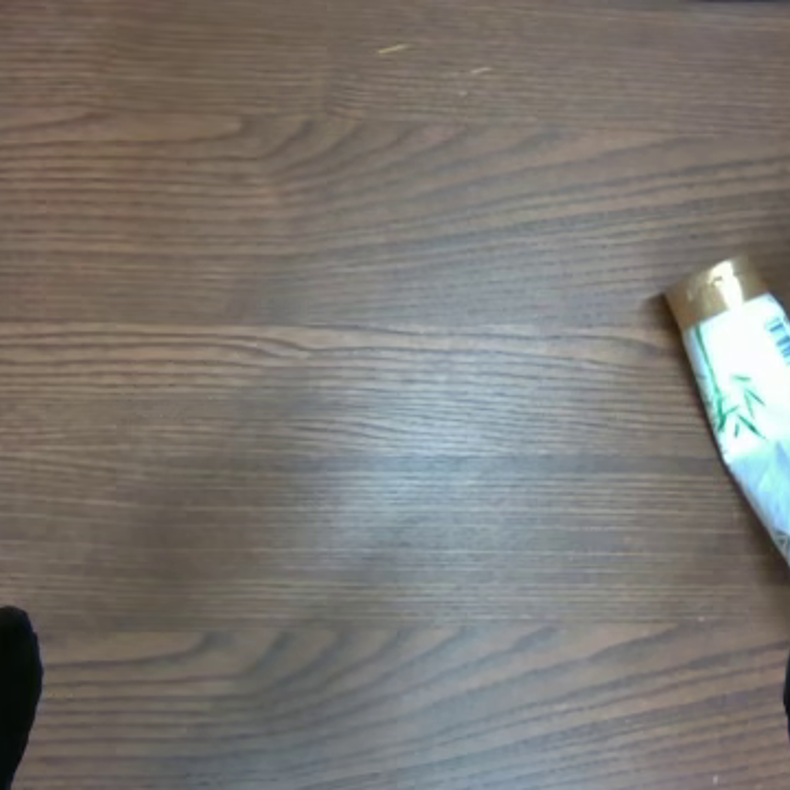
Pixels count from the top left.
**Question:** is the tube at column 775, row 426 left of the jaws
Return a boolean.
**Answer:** false

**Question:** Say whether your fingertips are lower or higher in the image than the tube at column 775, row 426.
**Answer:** lower

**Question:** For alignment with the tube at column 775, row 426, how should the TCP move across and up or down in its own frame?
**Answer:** right 19.3 cm, then down 10.2 cm

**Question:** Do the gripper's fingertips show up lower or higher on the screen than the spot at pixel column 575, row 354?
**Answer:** lower

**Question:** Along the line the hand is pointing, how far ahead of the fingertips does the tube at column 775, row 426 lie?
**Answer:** 25.1 cm

